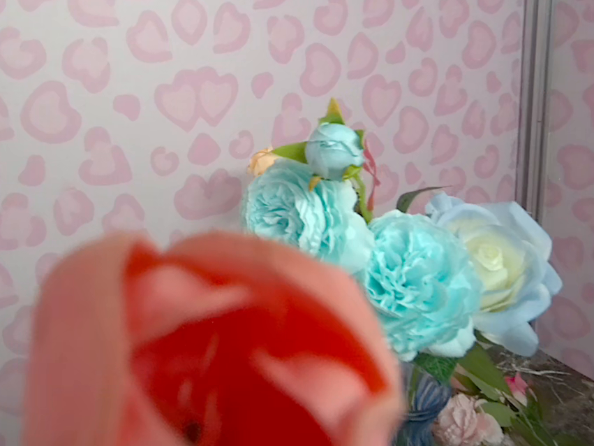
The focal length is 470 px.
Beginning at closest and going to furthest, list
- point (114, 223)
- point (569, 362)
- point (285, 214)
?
point (285, 214), point (114, 223), point (569, 362)

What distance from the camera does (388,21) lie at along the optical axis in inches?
28.86

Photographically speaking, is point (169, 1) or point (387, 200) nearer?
point (169, 1)

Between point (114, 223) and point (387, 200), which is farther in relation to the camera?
point (387, 200)

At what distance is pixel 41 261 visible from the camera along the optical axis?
1.813 ft

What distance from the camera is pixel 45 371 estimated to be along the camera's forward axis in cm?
7.8

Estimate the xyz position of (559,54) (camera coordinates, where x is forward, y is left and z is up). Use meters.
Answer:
(0.860, -0.420, 0.267)

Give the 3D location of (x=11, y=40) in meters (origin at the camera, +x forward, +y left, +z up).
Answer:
(0.466, 0.328, 0.195)

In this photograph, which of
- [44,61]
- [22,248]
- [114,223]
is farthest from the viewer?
[114,223]

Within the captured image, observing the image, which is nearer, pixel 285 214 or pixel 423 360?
pixel 285 214

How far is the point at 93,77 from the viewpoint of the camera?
0.527m

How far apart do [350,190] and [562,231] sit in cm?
80.7

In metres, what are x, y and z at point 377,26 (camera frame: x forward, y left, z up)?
(0.726, -0.117, 0.281)

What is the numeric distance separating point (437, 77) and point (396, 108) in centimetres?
9.0

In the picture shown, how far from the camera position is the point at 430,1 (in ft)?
2.493

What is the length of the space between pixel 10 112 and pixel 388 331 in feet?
1.545

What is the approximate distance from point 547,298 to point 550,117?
70.0 centimetres

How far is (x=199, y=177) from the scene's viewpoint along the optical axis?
0.639m

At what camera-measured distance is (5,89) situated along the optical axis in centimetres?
47.7

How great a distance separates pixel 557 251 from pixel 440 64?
0.393m

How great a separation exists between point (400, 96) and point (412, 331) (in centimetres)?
58.1

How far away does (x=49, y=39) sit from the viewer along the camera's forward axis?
48.8 centimetres

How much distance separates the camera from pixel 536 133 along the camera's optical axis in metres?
0.909
